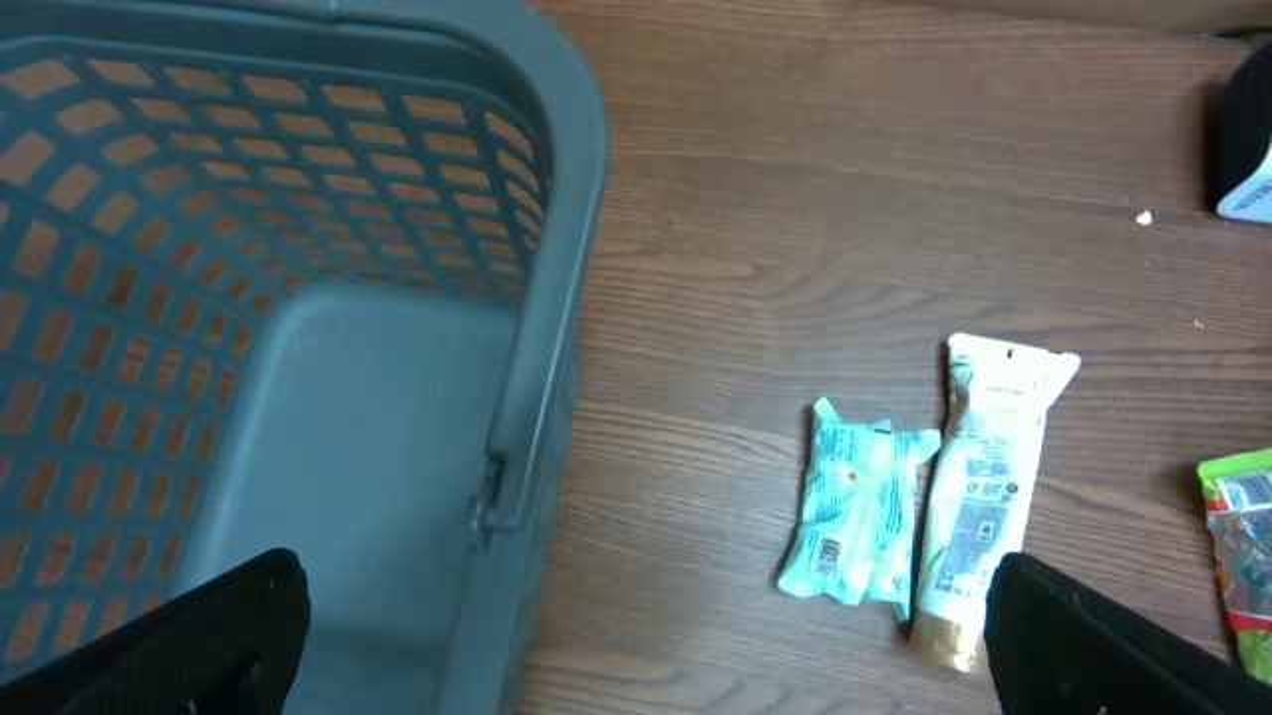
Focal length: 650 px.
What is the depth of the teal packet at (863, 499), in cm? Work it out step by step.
Physical span ≈ 11.4 cm
Edges: (842, 602), (879, 423)
Apparent span = √((879 - 842)² + (602 - 423)²) = 183 px
Depth = focal length · physical span / apparent span = 650 · 11.4 / 183 = 40.5 cm
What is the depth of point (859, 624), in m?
0.41
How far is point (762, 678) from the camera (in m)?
0.41
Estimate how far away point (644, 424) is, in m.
0.46
